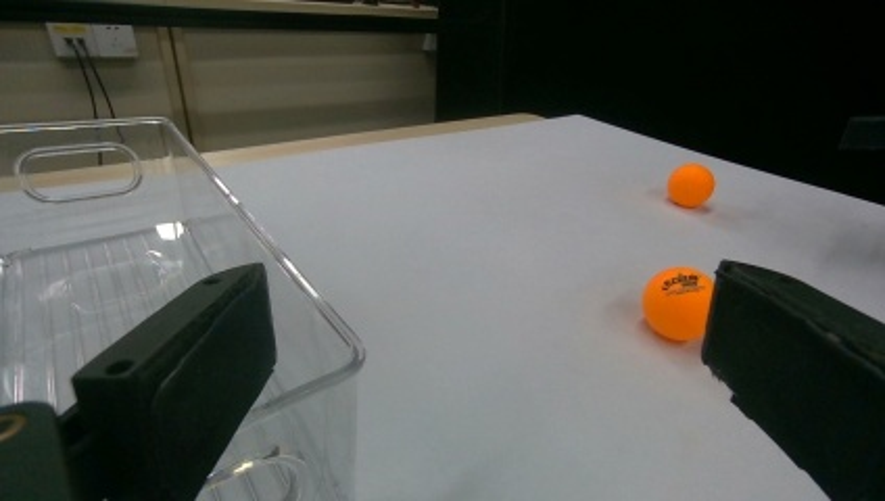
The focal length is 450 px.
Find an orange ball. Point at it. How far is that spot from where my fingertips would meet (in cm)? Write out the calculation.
Where the fingertips would meet: pixel (481, 280), depth ≈ 11.4 cm
Orange ball: pixel (691, 182), depth ≈ 40.8 cm
Forward = object depth - fingertip depth = 40.8 - 11.4 = 29.4 cm
Right of the fingertips ≈ 21.6 cm
Down from the fingertips ≈ -6.9 cm
Total distance = sqrt(forward^2 + right^2 + down^2) = sqrt(29.4^2 + 21.6^2 + (-6.9)^2) = 37.1 cm
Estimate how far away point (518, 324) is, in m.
0.25
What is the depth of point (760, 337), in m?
0.07
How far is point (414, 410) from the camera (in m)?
0.20
